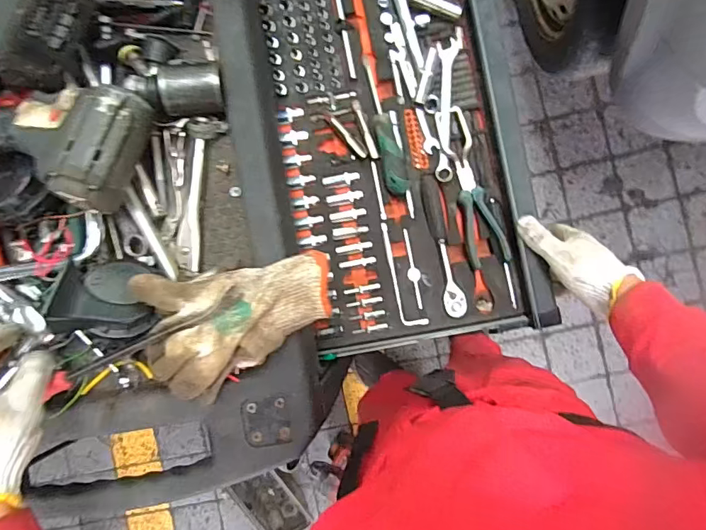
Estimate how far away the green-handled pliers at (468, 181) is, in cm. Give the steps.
Edges: (459, 106), (504, 264)
Physical span across the line of sight ≈ 22.8 cm
Span in the image = √((504 - 459)² + (264 - 106)²) = 164 px
Focal length ≈ 470 px
Distance from the camera = focal length · physical span / span in the image = 470 · 22.8 / 164 = 65.3 cm
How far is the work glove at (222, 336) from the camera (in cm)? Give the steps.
Edges: (128, 289), (327, 262)
Physical span across the line of sight ≈ 19.8 cm
Span in the image = √((327 - 128)² + (289 - 262)²) = 201 px
Distance from the camera = focal length · physical span / span in the image = 470 · 19.8 / 201 = 46.3 cm
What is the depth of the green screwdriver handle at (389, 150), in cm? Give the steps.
Edges: (383, 113), (400, 197)
Physical span across the line of sight ≈ 12.0 cm
Span in the image = √((400 - 383)² + (197 - 113)²) = 86 px
Distance from the camera = focal length · physical span / span in the image = 470 · 12.0 / 86 = 65.6 cm
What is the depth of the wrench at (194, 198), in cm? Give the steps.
Edges: (207, 117), (195, 273)
Physical span across the line of sight ≈ 16.7 cm
Span in the image = √((207 - 195)² + (273 - 117)²) = 156 px
Distance from the camera = focal length · physical span / span in the image = 470 · 16.7 / 156 = 50.3 cm
